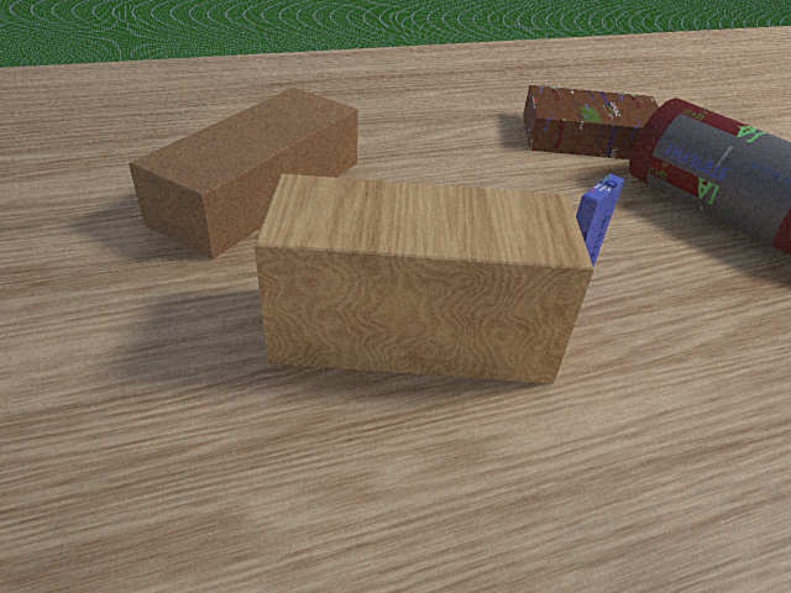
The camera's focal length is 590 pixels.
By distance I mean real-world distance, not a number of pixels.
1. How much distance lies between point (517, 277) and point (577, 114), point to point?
About 27 cm.
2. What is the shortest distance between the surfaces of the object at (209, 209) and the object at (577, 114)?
About 14 cm.
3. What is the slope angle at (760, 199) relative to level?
About 79°.
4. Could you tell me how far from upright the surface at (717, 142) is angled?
About 50°.
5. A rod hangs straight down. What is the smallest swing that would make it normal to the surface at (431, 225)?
About 0°.
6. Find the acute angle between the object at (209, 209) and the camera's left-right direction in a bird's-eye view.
About 58°.
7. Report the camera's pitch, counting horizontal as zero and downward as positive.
About 41°.
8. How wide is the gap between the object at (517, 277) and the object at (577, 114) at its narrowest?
About 19 cm.
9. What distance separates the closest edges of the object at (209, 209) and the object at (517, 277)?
About 5 cm.
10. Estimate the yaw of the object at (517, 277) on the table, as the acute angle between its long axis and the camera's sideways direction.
About 2°.
